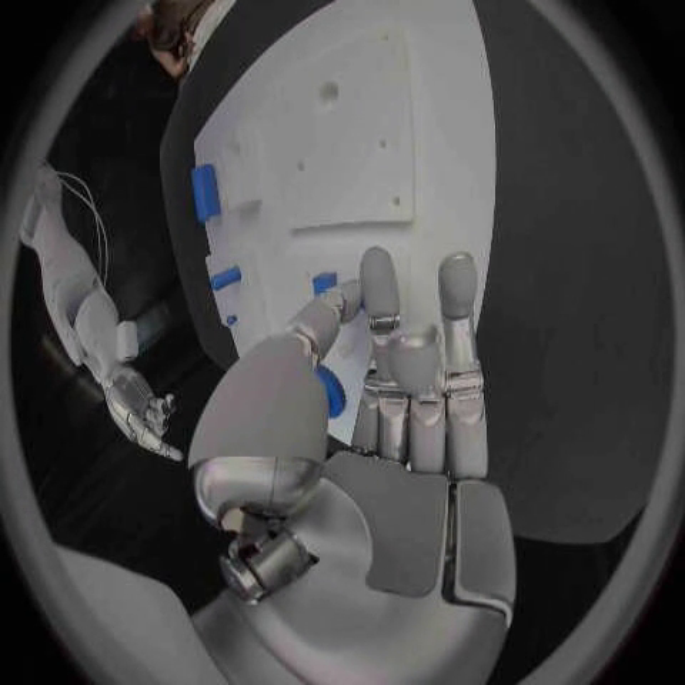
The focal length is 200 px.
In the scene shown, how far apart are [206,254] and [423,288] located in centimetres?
38.2

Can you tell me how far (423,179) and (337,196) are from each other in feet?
0.197

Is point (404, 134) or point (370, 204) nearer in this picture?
point (404, 134)

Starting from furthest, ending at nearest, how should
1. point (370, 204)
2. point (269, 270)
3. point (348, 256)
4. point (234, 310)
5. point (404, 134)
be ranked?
1. point (234, 310)
2. point (269, 270)
3. point (348, 256)
4. point (370, 204)
5. point (404, 134)

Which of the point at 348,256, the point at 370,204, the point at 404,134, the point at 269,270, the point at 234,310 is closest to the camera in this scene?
the point at 404,134

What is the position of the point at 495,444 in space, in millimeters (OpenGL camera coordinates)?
(144, -78, -142)

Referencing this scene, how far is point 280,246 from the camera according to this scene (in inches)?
7.19

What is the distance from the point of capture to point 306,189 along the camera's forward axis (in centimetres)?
13.5

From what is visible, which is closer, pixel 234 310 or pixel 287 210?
pixel 287 210

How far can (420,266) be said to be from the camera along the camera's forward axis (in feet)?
0.399

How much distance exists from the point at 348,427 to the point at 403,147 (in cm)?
23.8

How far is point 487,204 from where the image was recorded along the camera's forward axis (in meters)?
0.084

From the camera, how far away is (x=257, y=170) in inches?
6.10

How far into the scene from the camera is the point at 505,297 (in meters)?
0.099

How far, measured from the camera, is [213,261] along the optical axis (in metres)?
0.261

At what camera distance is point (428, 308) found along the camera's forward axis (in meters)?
0.130

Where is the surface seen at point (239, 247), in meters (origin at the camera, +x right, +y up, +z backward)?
(-0.142, 0.103, -0.225)

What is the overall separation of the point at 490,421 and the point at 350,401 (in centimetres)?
14.8

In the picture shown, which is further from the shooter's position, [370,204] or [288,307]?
[288,307]

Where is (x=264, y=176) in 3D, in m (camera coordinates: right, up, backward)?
(-0.081, 0.135, -0.157)

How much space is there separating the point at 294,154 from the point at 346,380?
18.1 centimetres

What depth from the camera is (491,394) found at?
12.9 centimetres

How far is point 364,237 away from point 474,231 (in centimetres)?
7.6
